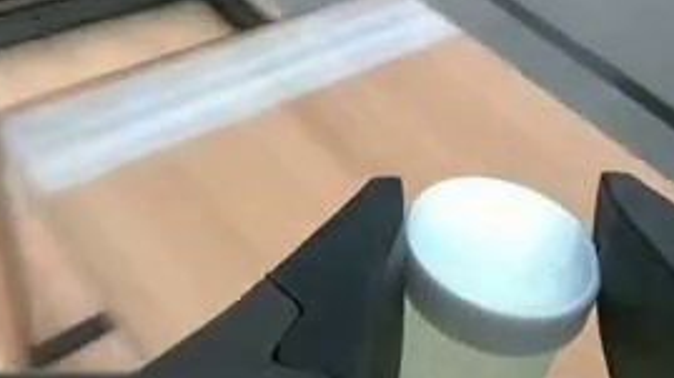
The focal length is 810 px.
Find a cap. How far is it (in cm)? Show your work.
Position in the image: (504, 271)
Edge pixels: (502, 181), (502, 354)
Size in the image = 354 − 181 = 173 px
Physical size ≈ 2.2 cm
Distance = focal length × physical size / size in the image = 810 × 2.2 / 173 = 10.3 cm
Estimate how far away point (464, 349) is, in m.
0.096
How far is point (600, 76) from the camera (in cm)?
206.4
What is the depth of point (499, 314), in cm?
9.3
